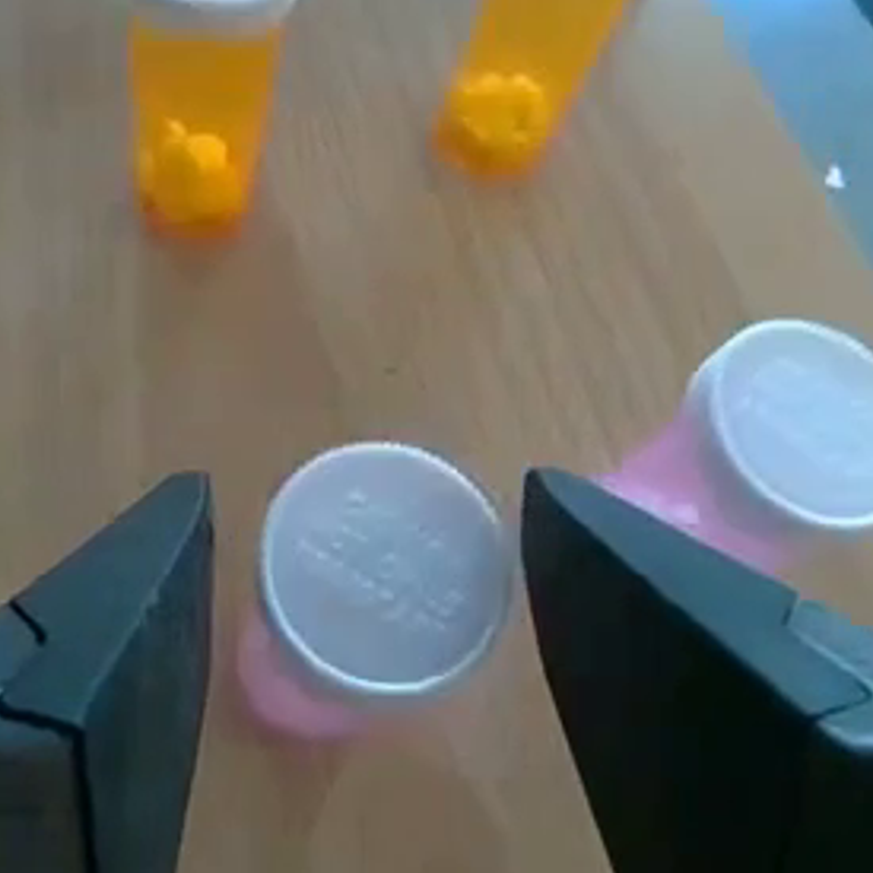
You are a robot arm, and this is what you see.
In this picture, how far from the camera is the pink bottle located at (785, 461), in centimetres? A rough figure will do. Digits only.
12
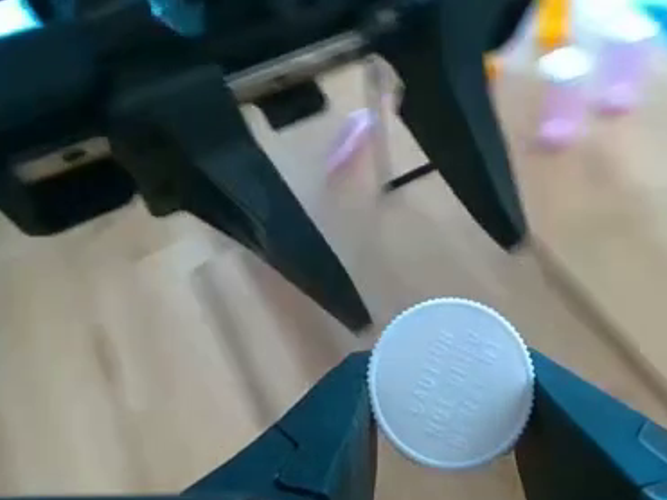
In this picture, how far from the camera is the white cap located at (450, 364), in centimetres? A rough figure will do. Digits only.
9
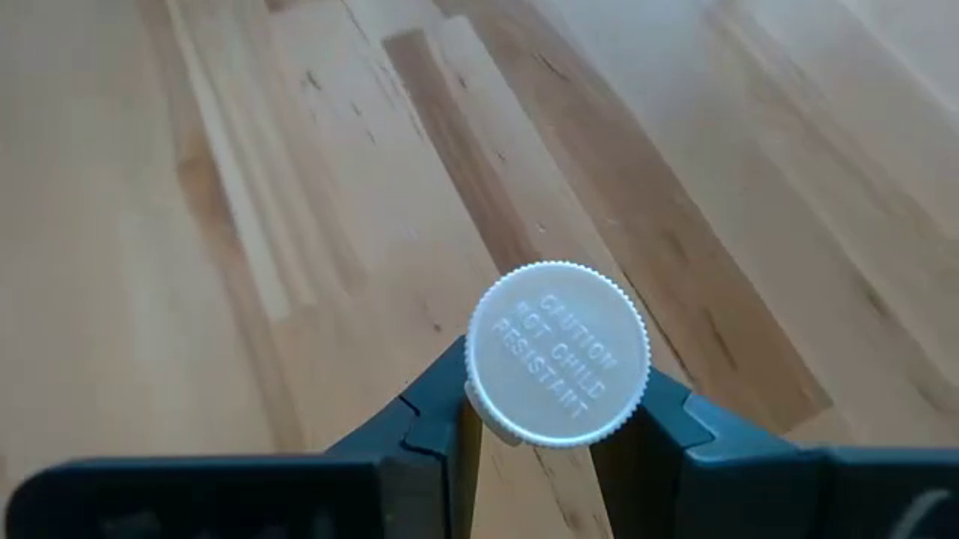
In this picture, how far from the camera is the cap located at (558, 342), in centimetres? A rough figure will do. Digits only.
7
